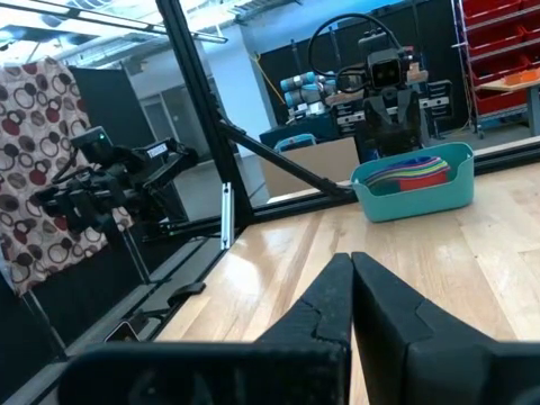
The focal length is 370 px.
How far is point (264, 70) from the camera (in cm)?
416.6
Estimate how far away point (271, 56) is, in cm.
411.2
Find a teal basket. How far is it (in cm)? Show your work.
Location: (392, 204)
Endpoints: (356, 195), (472, 171)
Apparent span = √((472 - 356)² + (195 - 171)²) = 118 px
Real span ≈ 17.7 cm
Distance = focal length · real span / apparent span = 370 · 17.7 / 118 = 55.5 cm
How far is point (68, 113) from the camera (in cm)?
224.1
